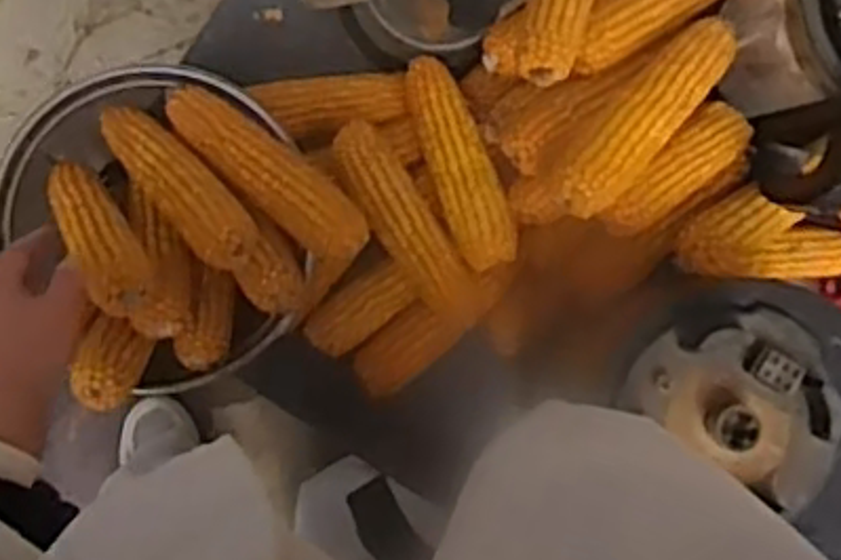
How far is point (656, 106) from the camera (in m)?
0.808
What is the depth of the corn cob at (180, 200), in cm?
82.9
